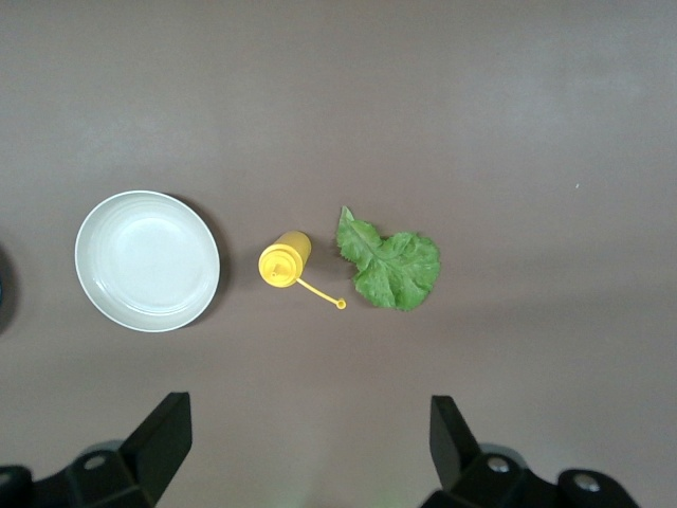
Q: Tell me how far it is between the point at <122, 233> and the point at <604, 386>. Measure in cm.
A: 74.2
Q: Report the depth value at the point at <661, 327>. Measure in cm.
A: 59.7
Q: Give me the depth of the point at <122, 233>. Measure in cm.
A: 56.6
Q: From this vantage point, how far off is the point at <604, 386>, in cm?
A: 61.5
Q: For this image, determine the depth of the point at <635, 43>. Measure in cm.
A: 52.3
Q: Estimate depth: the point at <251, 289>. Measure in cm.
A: 58.8
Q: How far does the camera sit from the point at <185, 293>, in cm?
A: 58.2
